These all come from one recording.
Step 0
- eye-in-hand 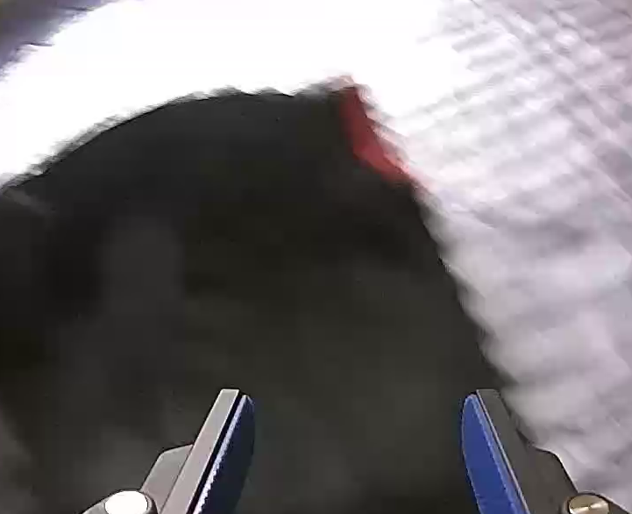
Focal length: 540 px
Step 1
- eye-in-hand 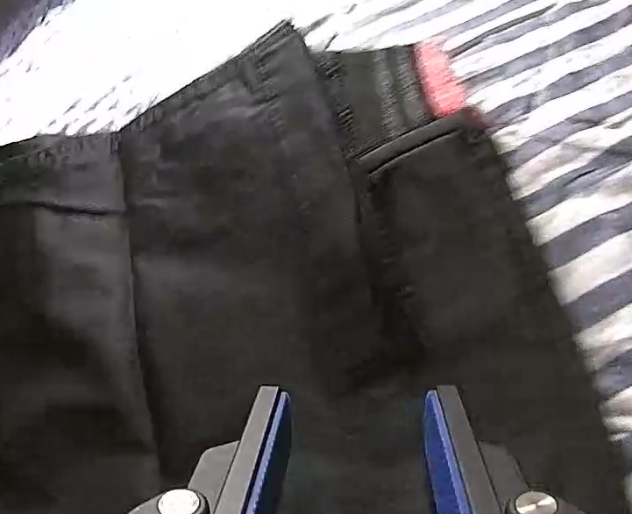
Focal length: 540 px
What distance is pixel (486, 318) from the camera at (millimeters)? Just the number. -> 147
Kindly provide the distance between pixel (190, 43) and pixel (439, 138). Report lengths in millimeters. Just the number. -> 221
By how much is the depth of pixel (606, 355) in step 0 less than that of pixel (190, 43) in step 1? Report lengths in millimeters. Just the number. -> 154
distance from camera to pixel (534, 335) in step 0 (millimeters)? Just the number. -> 188
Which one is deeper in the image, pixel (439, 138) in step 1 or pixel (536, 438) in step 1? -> pixel (439, 138) in step 1
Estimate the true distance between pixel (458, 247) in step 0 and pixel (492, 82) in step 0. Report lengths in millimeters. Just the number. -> 115
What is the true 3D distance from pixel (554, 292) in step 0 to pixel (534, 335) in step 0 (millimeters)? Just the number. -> 20
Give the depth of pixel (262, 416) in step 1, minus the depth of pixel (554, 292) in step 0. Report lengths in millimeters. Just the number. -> -90
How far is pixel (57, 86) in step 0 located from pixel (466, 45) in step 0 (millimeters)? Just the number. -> 397
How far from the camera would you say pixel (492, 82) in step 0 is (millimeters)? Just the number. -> 279
